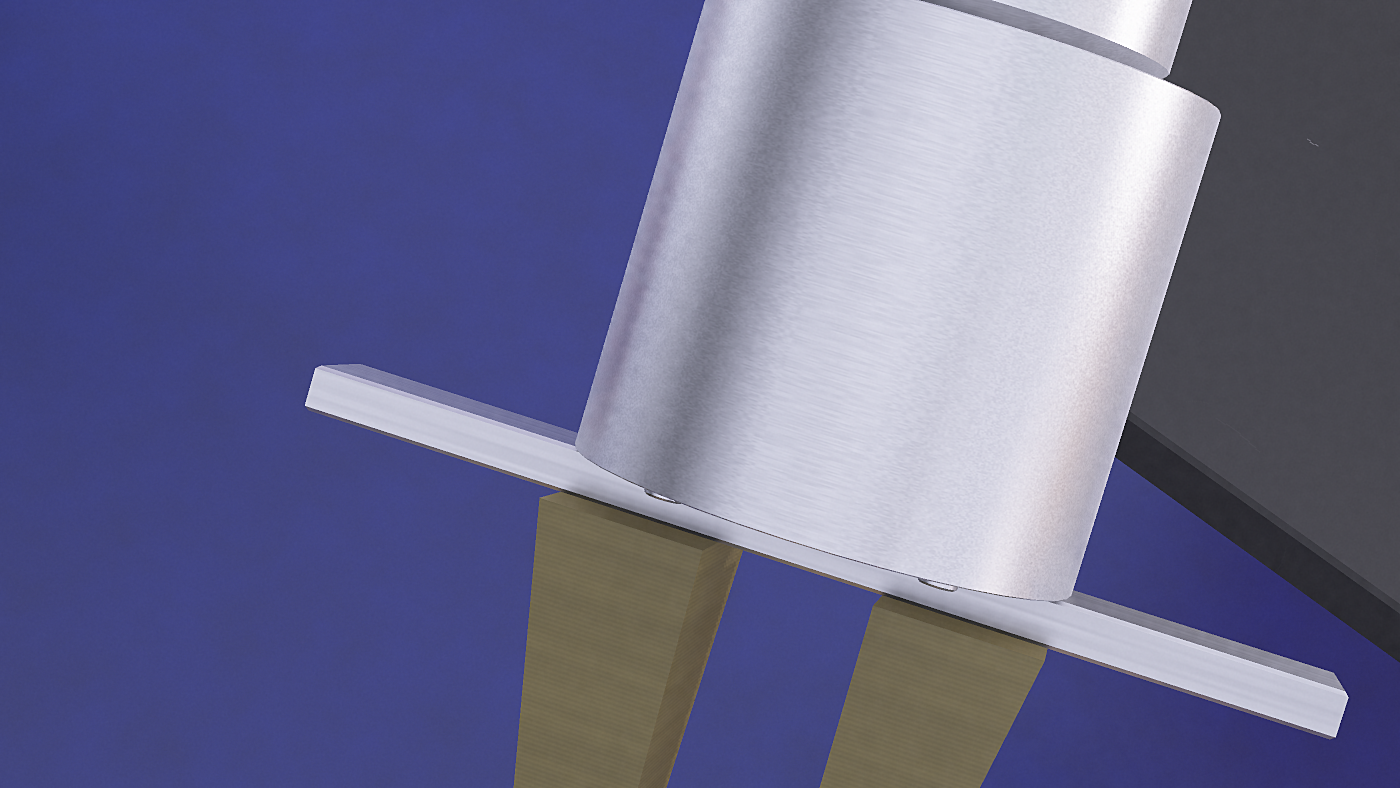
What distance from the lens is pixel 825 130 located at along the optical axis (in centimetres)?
25.9

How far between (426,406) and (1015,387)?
7.7cm

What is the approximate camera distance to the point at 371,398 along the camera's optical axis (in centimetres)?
29.4

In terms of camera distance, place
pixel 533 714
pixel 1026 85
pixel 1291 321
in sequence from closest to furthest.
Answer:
pixel 1026 85 < pixel 533 714 < pixel 1291 321

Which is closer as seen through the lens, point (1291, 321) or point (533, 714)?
point (533, 714)

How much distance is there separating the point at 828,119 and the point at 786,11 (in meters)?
0.014

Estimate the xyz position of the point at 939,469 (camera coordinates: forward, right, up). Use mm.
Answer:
(260, 27, -8)

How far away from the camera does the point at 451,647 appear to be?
1730mm

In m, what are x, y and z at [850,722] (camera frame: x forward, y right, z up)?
(0.276, 0.018, -0.039)

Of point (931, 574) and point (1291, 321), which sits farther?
point (1291, 321)

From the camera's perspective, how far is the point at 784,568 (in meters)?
1.783

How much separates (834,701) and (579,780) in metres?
1.460

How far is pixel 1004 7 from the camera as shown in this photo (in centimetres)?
26.2

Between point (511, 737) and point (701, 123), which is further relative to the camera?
point (511, 737)

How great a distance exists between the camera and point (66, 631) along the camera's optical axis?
1.716 meters

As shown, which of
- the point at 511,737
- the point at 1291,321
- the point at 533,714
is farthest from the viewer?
the point at 511,737

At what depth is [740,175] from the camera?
0.265 metres

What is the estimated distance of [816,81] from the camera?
260mm

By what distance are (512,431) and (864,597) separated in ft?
4.922

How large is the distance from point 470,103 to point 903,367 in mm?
1765

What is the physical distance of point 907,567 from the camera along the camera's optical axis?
0.261 meters

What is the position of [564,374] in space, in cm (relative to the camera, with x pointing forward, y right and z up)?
(185.9, -10.9, 1.6)

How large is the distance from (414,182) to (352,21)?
18.2 cm
